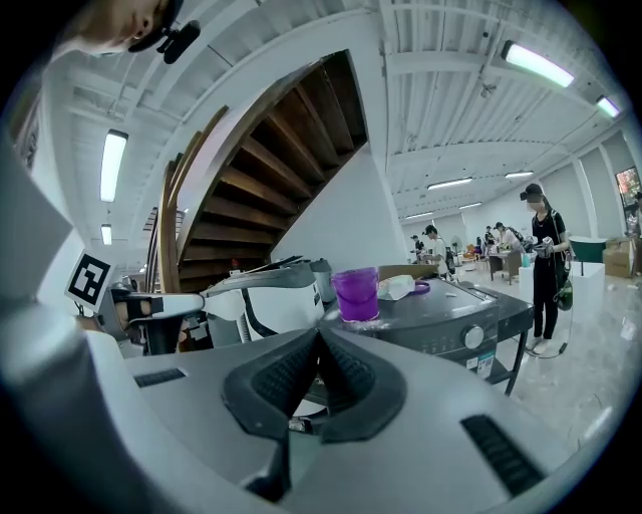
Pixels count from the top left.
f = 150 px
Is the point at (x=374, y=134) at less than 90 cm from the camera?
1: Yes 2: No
2
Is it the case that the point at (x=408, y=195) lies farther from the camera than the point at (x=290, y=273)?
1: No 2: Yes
2
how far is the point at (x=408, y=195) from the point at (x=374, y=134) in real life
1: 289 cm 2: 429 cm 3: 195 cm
1
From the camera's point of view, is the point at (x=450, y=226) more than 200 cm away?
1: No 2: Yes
2
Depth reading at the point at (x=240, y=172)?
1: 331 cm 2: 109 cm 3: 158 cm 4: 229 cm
2
